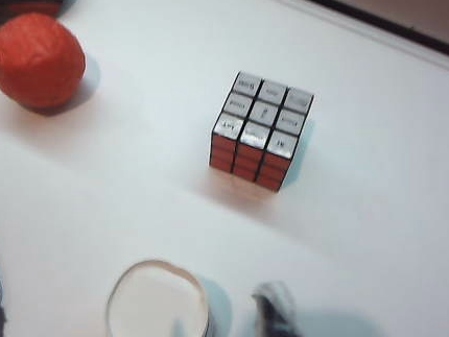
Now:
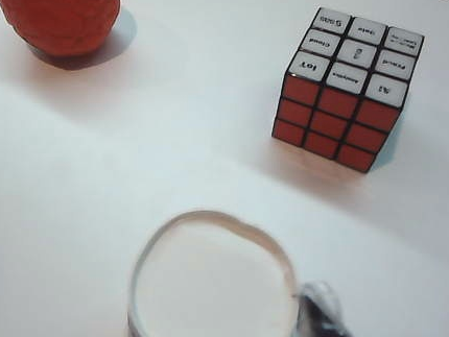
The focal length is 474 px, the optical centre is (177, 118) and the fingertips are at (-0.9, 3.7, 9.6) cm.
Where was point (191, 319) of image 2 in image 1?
[144, 332]
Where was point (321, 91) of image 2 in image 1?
[237, 145]
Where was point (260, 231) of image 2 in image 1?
[186, 271]
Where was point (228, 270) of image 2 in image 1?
[165, 298]
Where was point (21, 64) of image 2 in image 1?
[8, 113]
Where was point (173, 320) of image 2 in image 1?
[133, 334]
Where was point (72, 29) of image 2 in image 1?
[48, 92]
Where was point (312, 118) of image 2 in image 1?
[235, 159]
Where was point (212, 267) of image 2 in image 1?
[156, 297]
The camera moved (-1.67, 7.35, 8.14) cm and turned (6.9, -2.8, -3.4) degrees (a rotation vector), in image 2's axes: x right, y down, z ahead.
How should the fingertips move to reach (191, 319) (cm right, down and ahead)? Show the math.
Same point in image 1: (144, 332)
Lens distortion: small
With the camera's turn undone = (144, 332) rotated by (-6.9, 2.8, 3.4) degrees = (151, 402)
Disparity in y = 402 − 319 = 83 px
Pixels from centre = 402 − 118 = 284 px
Depth = (focal length × move down − pixels from centre × move ahead) / disparity = (474 × 7.35 − 284 × 8.14) / 83 = (3483.9 − 2311.76) / 83 = 1172.14 / 83 = 14.1 cm
Right of the camera = (x − centre x) × depth / focal length = (191 − 177) × 14.1 / 474 = 0.4 cm
Down from the camera = (y − centre y) × depth / focal length = (319 − 118) × 14.1 / 474 = 6.0 cm
From the fingertips = (right, down, depth) − fingertips = (0.4, 6.0, 14.1) − (-0.9, 3.7, 9.6) = (1.3, 2.3, 4.5) cm
Would the fingertips close on that exact spot? no
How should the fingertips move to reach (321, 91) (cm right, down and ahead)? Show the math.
Same point in image 1: (237, 145)
Lens distortion: small
With the camera's turn undone = (237, 145) rotated by (-6.9, 2.8, 3.4) degrees = (258, 208)
Disparity in y = 208 − 91 = 117 px
Pixels from centre = 208 − 118 = 90 px
Depth = (focal length × move down − pixels from centre × move ahead) / disparity = (474 × 7.35 − 90 × 8.14) / 117 = (3483.9 − 732.6) / 117 = 2751.3 / 117 = 23.5 cm
Right of the camera = (x − centre x) × depth / focal length = (321 − 177) × 23.5 / 474 = 7.1 cm
Down from the camera = (y − centre y) × depth / focal length = (91 − 118) × 23.5 / 474 = -1.3 cm
From the fingertips = (right, down, depth) − fingertips = (7.1, -1.3, 23.5) − (-0.9, 3.7, 9.6) = (8.0, -5.0, 13.9) cm
Would the fingertips close on that exact spot? no
